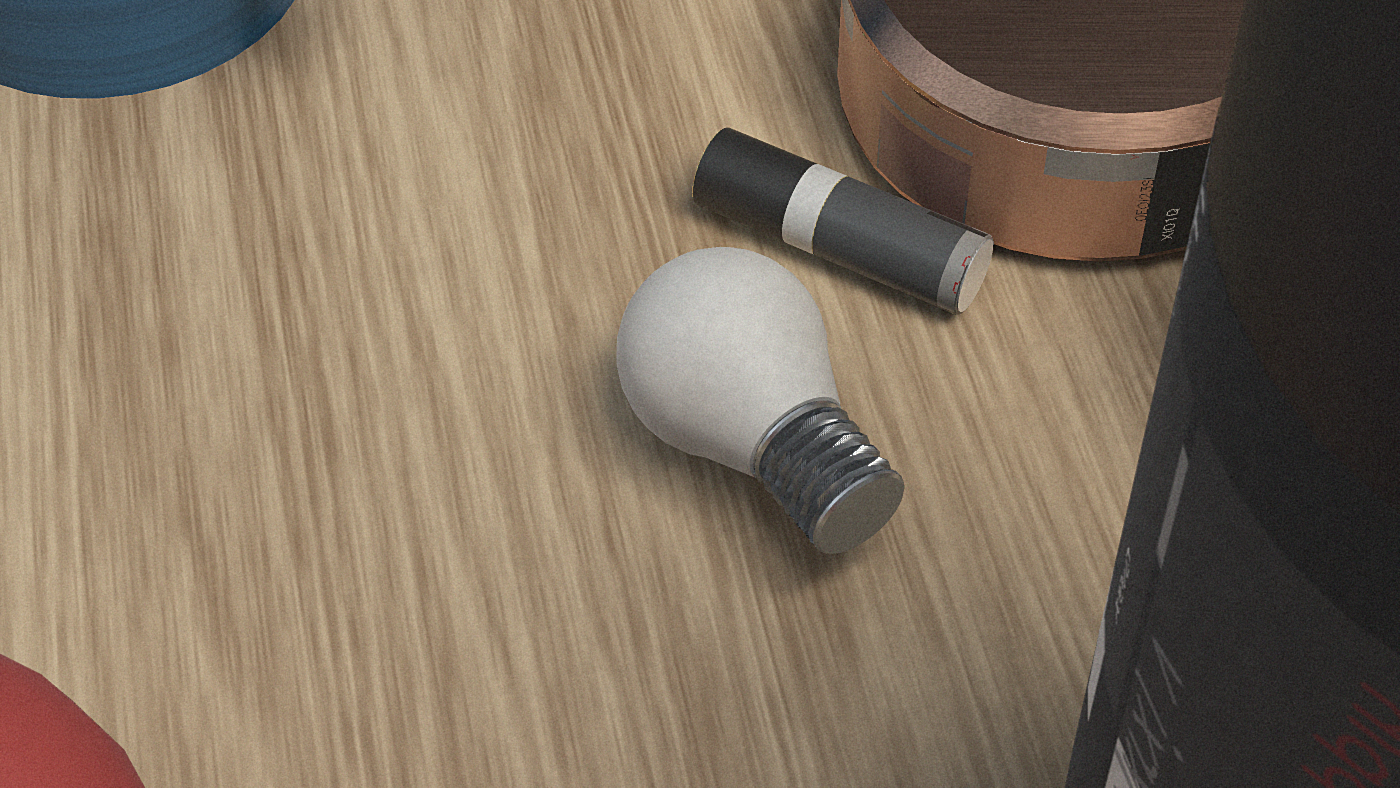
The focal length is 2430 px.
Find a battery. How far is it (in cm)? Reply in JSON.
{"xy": [843, 220], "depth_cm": 39.9}
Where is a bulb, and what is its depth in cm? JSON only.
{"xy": [753, 389], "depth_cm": 36.1}
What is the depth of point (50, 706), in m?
0.292
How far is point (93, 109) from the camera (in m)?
0.434
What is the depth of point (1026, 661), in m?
0.362
